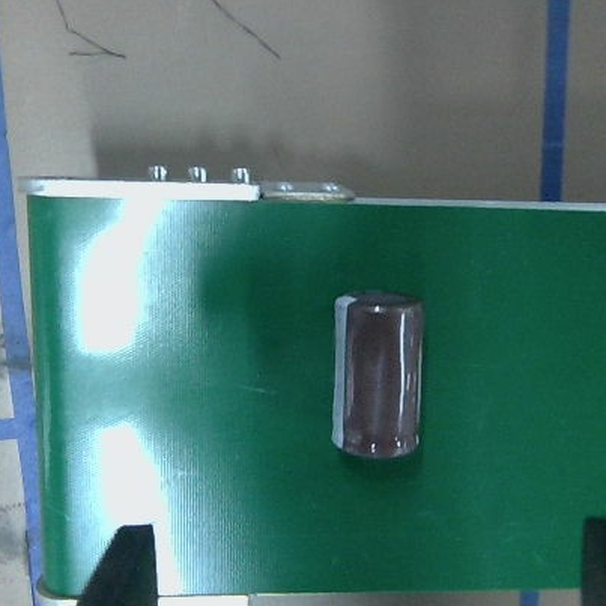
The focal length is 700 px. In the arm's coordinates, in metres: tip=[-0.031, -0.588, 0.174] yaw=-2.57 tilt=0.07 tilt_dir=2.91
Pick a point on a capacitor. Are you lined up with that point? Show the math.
Capacitor: pixel (381, 325)
Going straight down, the gripper lands at: (330, 406)
Gap right in the image ≈ 0.017 m
Gap up in the image ≈ 0.032 m
Image right, in the arm's axes = (cos(yaw), sin(yaw)) = (cos(-2.57), sin(-2.57)) = (-0.841, -0.541)
Image up, in the arm's axes = (-sin(yaw), cos(yaw)) = (0.541, -0.841)
Move = gap right × image right + gap up × image up = 0.017 × (-0.841, -0.541) + 0.032 × (0.541, -0.841) = (0.003, -0.036) m
New position = tip + move = (-0.031, -0.588) + (0.003, -0.036) = (-0.028, -0.624) m
Distance to move = √(0.003² + (-0.036)²) = 0.036 m
Lined up (within 0.02 m)? 0.036 ≥ 0.02, so no
